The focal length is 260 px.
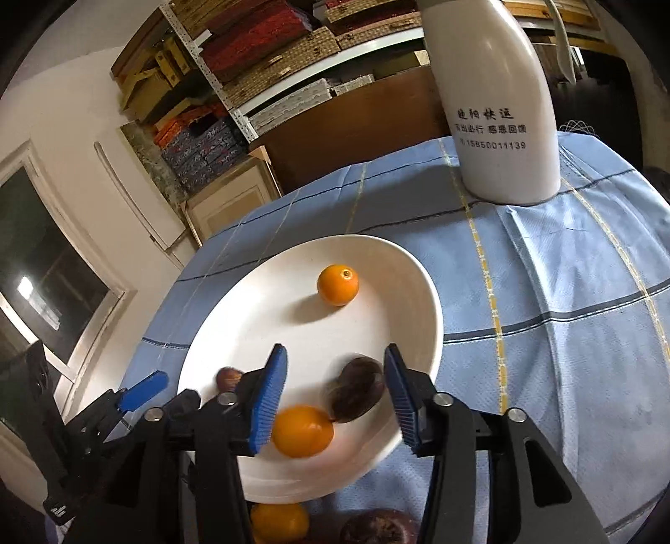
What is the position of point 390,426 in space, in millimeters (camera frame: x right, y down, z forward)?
(30, 78, 125)

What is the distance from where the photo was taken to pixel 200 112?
1.137 metres

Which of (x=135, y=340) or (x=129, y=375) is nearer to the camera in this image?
(x=129, y=375)

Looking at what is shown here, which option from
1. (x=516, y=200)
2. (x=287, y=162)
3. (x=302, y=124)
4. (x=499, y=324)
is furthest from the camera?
(x=287, y=162)

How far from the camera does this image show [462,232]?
0.787 feet

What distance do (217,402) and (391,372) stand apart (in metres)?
0.065

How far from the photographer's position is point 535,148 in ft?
0.562

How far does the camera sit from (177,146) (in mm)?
1113

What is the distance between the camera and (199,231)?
1315 mm

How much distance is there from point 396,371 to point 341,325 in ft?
0.438

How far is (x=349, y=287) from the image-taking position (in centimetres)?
22.1

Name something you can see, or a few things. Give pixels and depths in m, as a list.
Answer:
- white thermos jug [492, 101]: 0.162 m

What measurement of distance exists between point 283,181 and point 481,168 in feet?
3.346

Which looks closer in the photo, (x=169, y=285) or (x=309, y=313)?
(x=309, y=313)

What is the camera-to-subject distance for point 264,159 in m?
1.008

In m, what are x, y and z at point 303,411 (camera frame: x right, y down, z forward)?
(-0.020, 0.077, 0.144)

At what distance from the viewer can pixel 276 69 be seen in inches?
29.26

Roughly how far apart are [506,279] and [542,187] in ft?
0.435
